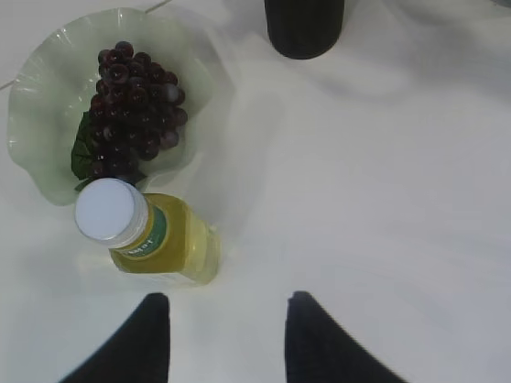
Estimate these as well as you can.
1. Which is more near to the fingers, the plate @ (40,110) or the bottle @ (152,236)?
The bottle.
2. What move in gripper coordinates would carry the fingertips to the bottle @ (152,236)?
4.6 cm to the left, then 5.3 cm down, then 16.7 cm forward.
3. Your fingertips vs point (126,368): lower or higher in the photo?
Higher.
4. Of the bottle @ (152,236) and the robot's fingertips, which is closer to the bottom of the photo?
The robot's fingertips.
